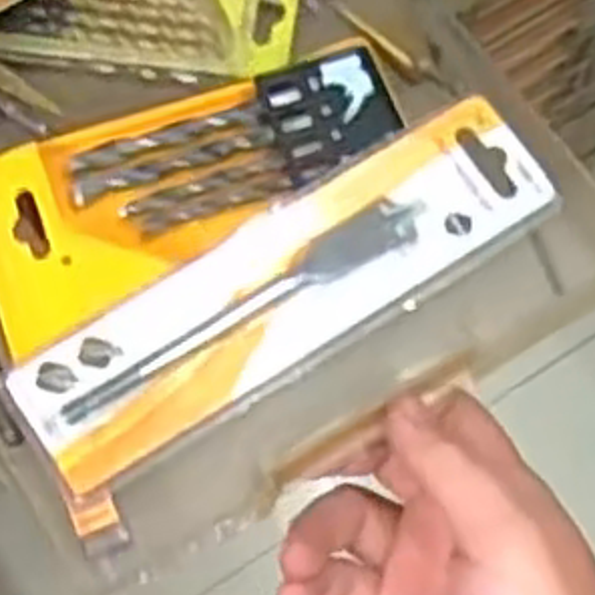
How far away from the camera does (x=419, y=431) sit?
0.424 meters

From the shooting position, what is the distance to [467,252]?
46.9 centimetres

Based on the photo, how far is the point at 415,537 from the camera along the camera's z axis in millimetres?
456

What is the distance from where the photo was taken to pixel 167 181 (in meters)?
0.491

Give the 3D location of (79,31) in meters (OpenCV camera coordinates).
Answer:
(-0.088, -0.107, 0.524)

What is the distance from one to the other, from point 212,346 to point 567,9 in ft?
1.403

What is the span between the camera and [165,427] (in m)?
0.443

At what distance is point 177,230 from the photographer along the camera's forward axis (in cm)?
48.4

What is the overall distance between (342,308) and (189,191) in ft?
0.253

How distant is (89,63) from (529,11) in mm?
344

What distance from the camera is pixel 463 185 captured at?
476mm

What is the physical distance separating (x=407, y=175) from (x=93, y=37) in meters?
0.144

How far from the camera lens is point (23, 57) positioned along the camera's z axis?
52.2 centimetres

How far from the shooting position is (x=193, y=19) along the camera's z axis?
0.524 m

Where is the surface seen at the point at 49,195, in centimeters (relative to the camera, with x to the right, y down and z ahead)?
(-9.3, -3.8, 48.4)

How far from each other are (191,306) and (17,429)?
0.075 metres

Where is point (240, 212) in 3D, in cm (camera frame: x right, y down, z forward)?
(-2.2, -3.2, 48.6)
